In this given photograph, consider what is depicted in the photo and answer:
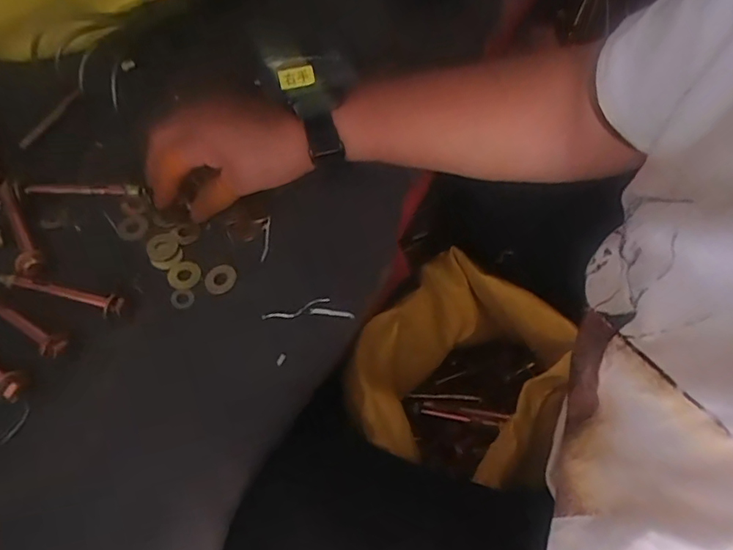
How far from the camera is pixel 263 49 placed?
0.756m

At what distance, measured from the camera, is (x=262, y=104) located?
0.373m

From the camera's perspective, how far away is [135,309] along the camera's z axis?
0.384 meters

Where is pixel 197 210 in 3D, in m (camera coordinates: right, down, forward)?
(-0.135, -0.052, 0.431)

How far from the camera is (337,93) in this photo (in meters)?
0.380

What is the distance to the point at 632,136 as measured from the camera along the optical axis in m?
0.358

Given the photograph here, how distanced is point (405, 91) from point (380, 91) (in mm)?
18

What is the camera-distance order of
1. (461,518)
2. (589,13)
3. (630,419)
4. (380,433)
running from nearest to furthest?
(630,419) < (461,518) < (380,433) < (589,13)

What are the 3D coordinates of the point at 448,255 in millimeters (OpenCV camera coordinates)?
(86, -20, 563)

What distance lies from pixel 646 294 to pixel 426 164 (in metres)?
0.196

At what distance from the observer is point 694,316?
9.95 inches

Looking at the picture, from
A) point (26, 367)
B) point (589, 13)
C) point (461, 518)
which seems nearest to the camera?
point (26, 367)

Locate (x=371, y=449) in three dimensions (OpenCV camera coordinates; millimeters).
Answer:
(4, 144, 444)

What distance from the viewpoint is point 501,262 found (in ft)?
1.738

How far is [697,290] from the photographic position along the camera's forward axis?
0.251 meters

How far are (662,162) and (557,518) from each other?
225mm

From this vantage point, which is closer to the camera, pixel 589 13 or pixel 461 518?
pixel 461 518

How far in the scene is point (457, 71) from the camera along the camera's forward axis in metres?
0.402

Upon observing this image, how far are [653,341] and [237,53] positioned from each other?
61.8cm

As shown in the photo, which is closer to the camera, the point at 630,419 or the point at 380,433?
the point at 630,419

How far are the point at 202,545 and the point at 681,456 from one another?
0.845 feet

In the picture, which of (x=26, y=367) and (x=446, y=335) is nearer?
(x=26, y=367)

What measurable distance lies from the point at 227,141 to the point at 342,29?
0.498 m
